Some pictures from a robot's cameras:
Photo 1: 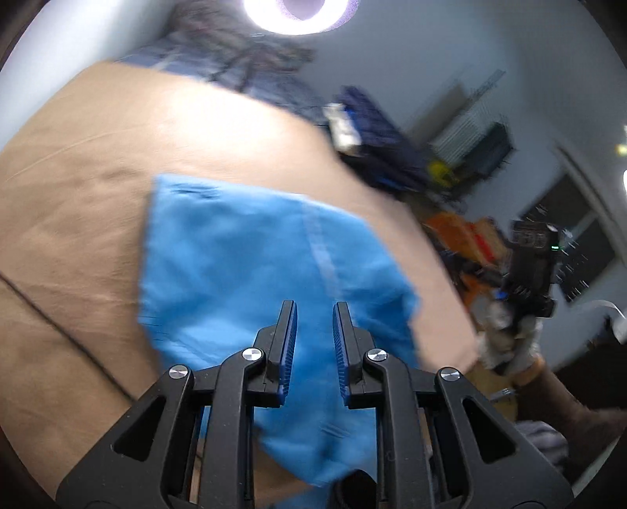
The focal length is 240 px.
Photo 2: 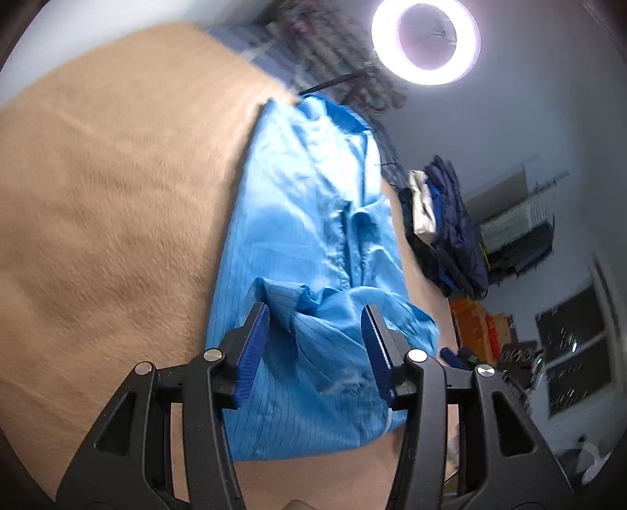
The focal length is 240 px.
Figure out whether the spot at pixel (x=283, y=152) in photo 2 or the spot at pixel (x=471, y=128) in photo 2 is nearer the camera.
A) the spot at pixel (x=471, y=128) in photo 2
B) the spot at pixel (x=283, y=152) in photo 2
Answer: B
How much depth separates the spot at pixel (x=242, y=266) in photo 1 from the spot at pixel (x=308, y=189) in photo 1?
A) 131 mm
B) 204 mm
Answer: B
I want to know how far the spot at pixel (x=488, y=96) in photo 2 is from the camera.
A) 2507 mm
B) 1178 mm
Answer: B
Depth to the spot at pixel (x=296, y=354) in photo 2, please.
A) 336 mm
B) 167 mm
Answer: B
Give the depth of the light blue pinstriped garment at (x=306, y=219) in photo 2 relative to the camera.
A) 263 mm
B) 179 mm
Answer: A
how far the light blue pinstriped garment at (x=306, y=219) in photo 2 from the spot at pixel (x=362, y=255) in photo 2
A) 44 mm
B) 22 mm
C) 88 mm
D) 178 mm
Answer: C
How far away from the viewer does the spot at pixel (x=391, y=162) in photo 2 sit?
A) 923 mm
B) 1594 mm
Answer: A
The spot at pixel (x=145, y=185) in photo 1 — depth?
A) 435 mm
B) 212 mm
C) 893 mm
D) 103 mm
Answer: B
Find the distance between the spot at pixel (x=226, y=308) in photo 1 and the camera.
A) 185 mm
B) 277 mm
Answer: A
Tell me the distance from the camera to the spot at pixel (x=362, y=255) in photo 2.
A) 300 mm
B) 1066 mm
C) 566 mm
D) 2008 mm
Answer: A
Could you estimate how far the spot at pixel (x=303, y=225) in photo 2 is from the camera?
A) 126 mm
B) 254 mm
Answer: B
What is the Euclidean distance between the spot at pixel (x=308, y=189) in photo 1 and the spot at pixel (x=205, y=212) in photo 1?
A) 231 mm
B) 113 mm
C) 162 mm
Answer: A
